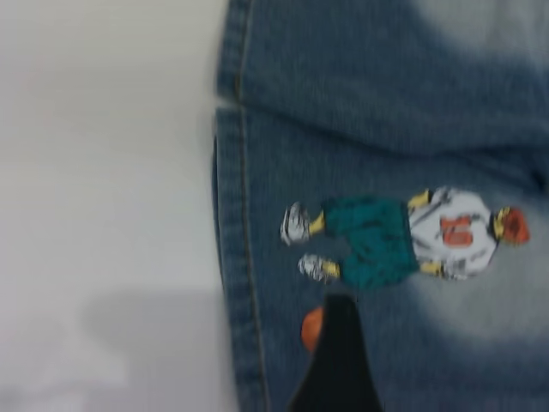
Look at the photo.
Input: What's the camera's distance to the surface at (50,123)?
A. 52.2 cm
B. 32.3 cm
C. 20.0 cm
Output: B
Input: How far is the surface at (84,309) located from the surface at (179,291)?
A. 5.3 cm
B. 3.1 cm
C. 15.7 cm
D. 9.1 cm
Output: A
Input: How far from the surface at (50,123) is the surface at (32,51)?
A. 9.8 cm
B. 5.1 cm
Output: B
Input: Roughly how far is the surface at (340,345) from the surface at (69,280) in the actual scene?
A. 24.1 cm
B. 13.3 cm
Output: A
